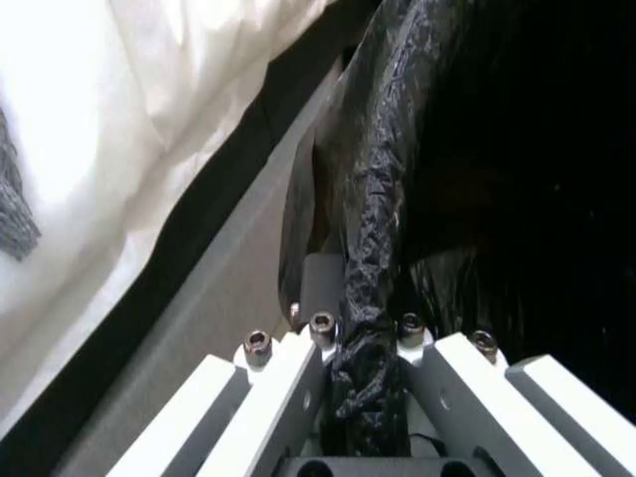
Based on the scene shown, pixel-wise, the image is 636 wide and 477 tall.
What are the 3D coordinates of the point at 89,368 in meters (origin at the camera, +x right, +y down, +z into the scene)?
(-0.206, 0.085, 0.289)

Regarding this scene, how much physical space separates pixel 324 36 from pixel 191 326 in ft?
1.85

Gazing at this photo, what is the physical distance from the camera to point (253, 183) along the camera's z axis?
50.9cm

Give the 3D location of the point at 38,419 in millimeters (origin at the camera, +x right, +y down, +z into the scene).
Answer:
(-219, 104, 252)

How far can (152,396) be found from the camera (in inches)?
13.59

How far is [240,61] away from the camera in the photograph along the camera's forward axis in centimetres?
38.0

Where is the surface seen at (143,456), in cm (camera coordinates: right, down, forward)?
(-3.6, 3.3, 6.5)

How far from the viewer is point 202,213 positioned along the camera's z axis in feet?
1.34

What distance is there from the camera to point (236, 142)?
18.15 inches

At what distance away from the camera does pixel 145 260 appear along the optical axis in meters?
0.27

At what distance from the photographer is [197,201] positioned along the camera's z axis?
39.9 cm

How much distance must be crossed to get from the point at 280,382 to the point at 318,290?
36 millimetres

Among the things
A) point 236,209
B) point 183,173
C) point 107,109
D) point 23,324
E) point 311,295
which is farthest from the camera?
point 236,209

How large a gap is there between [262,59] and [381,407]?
16.92 inches

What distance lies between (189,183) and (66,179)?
5.77 inches

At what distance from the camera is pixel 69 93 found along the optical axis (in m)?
0.21

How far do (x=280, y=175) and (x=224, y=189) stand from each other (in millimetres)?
124

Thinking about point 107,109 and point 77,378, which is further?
point 77,378

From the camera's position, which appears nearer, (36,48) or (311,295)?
(311,295)

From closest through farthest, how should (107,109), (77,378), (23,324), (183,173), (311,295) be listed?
(311,295) < (23,324) < (107,109) < (77,378) < (183,173)

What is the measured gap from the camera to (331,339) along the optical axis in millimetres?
98

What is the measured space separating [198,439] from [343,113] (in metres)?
0.10

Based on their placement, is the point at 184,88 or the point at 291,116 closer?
the point at 184,88
